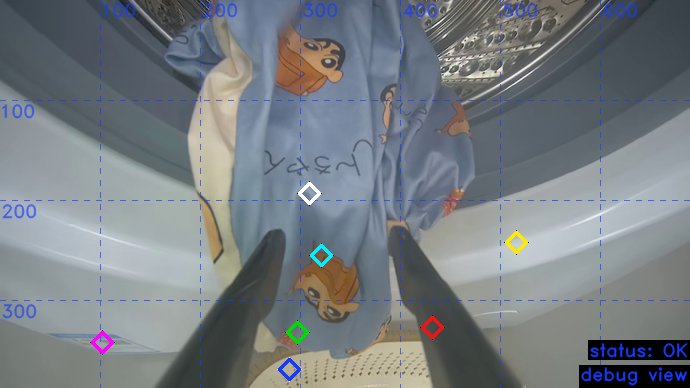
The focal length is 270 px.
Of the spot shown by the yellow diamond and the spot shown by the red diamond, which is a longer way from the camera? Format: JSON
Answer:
{"value": "spot shown by the yellow diamond"}
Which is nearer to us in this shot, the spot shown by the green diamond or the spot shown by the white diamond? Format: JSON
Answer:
{"value": "spot shown by the white diamond"}
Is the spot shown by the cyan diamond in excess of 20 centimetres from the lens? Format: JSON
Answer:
{"value": false}
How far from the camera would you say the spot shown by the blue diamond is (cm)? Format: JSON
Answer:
{"value_cm": 27.9}
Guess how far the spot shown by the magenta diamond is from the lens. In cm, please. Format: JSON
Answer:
{"value_cm": 26.7}
